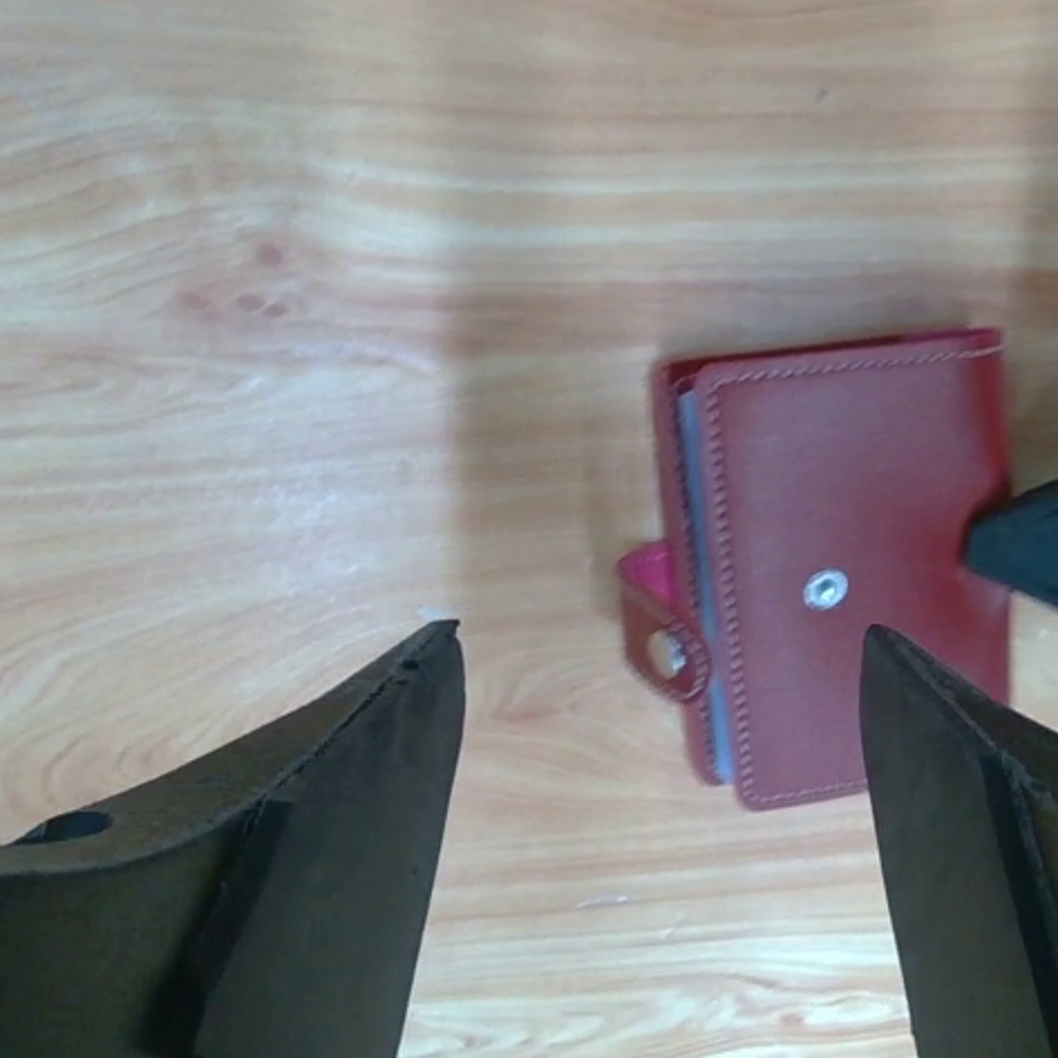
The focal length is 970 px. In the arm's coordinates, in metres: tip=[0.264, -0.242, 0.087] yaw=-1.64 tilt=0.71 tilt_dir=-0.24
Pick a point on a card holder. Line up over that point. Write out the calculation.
Card holder: at (830, 444)
Where the gripper would land: (610, 542)
Error right in the image ~ 0.046 m
Error up in the image ~ 0.025 m
Image right, in the arm's axes = (cos(yaw), sin(yaw)) = (cos(-1.64), sin(-1.64)) = (-0.069, -0.998)
Image up, in the arm's axes = (-sin(yaw), cos(yaw)) = (0.998, -0.069)
Move = error right * image right + error up * image up = 0.046 * (-0.069, -0.998) + 0.025 * (0.998, -0.069) = (0.022, -0.048) m
New position = tip + move = (0.264, -0.242) + (0.022, -0.048) = (0.286, -0.290) m
Distance to move = sqrt(0.022**2 + (-0.048)**2) = 0.053 m
Lined up already (within 0.02 m)? 0.053 >= 0.02, so no
